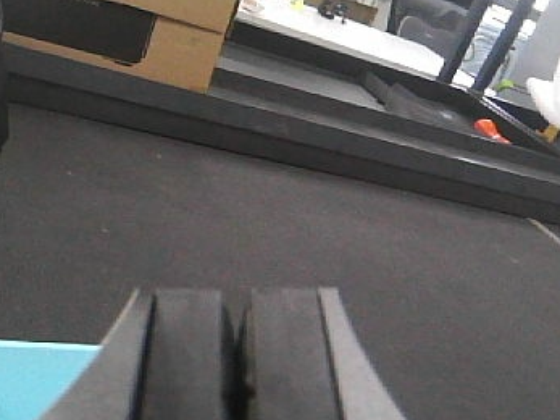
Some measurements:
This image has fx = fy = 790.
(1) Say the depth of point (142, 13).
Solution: ~103.1 cm
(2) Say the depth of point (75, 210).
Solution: ~85.0 cm
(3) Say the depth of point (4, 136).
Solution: ~81.8 cm
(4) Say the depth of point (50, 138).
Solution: ~96.1 cm
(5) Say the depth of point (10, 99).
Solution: ~101.7 cm
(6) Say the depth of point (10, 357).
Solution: ~49.1 cm
